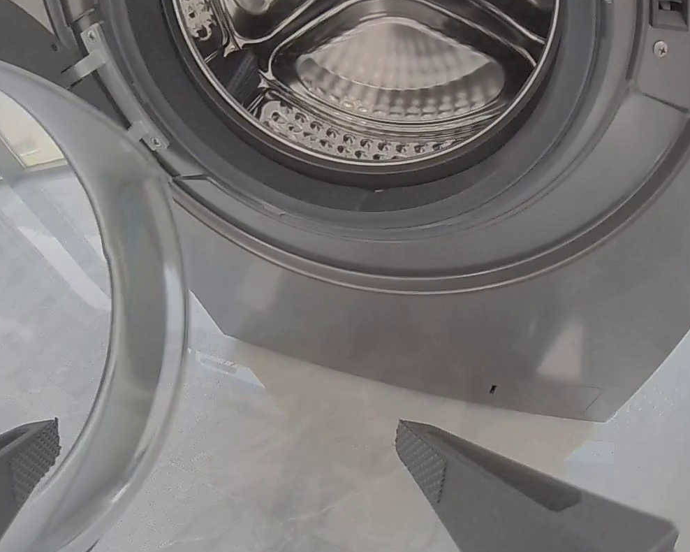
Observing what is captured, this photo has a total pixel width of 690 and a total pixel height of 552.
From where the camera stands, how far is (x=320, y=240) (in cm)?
33.4

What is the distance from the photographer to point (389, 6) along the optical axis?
40.0 centimetres

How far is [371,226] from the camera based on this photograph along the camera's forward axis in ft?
0.981

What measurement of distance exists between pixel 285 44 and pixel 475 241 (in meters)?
0.407

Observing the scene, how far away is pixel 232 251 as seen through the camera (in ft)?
1.277

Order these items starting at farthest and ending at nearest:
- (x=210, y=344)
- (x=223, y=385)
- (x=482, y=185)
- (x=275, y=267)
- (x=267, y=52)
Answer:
1. (x=210, y=344)
2. (x=223, y=385)
3. (x=267, y=52)
4. (x=275, y=267)
5. (x=482, y=185)

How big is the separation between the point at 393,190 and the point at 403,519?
15.08 inches

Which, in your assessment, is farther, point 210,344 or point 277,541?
point 210,344

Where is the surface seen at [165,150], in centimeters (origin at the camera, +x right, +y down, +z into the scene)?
(-16.4, -11.9, 30.0)

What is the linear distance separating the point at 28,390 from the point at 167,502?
484mm

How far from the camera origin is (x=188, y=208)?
13.96 inches

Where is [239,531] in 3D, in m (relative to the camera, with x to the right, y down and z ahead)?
(-0.115, 0.347, 0.424)

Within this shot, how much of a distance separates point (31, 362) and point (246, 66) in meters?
0.842

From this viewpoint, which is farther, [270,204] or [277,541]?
[277,541]

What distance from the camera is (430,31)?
420 mm

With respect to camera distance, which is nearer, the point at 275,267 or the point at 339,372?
the point at 275,267

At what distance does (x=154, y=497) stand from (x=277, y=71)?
0.696 meters

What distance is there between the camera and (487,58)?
42.9 centimetres

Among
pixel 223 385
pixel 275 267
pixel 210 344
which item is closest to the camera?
pixel 275 267

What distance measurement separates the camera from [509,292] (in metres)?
0.306

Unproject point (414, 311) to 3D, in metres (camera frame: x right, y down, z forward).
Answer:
(0.068, 0.035, 0.368)

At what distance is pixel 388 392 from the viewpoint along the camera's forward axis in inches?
20.96

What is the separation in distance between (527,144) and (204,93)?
0.886 ft
